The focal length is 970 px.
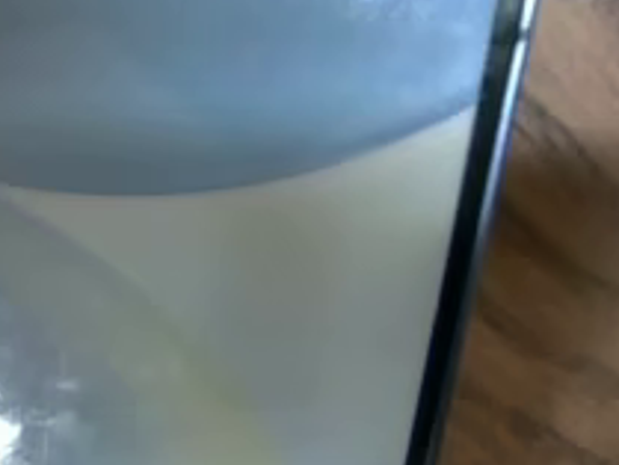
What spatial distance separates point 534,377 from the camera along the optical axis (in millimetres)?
87

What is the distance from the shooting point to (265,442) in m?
0.080

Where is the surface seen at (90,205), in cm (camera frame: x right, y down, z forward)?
(-1.5, -0.2, 6.7)

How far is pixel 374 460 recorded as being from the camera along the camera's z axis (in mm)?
83

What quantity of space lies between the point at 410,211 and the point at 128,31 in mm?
24

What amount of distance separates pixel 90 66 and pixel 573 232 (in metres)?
0.040

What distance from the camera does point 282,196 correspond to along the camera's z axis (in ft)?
0.230

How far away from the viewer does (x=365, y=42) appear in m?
0.067

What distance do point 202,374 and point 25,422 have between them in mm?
15

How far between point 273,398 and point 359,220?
0.054ft

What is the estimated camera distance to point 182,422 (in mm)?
77

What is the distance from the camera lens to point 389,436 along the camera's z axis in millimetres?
83

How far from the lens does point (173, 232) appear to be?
0.069 m

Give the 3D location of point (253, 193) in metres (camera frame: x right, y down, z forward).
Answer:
(-0.004, -0.003, 0.070)

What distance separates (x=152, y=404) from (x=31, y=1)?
0.033 metres

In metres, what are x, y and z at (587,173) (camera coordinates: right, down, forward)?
(0.020, -0.004, 0.079)

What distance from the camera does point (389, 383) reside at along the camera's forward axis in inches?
3.15
